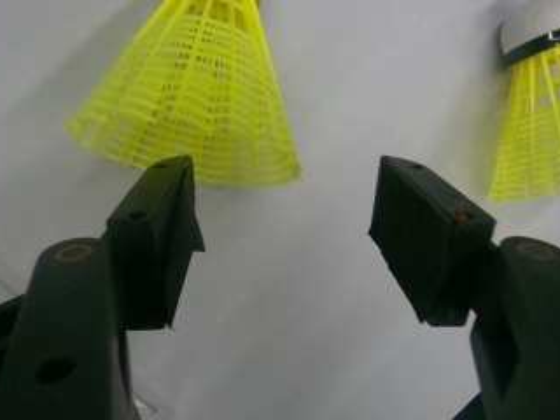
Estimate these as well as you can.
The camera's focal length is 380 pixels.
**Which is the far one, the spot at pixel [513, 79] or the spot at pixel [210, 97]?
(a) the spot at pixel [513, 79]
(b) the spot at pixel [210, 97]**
(a) the spot at pixel [513, 79]

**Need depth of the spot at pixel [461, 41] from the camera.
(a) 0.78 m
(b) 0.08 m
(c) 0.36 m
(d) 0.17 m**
(d) 0.17 m

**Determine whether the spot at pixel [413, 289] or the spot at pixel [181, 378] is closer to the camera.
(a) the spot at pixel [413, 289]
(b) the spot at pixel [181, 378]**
(a) the spot at pixel [413, 289]

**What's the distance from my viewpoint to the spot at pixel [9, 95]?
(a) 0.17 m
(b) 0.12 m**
(b) 0.12 m

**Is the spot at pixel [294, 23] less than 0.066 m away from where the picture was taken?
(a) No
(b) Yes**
(a) No

